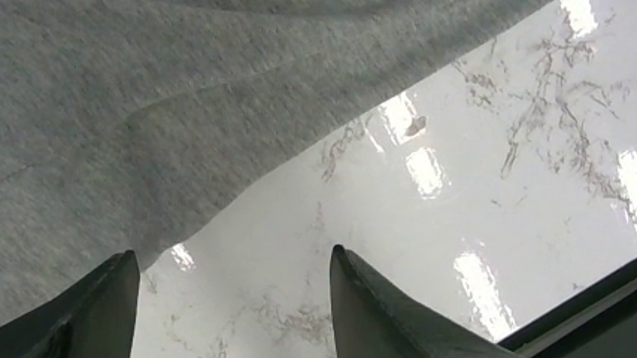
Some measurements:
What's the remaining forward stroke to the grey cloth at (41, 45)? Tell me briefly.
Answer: 11.6 cm forward.
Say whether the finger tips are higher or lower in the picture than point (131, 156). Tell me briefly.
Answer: The finger tips are lower in the picture.
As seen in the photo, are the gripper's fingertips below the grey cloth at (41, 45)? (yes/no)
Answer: Yes.
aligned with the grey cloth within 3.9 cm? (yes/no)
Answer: No.
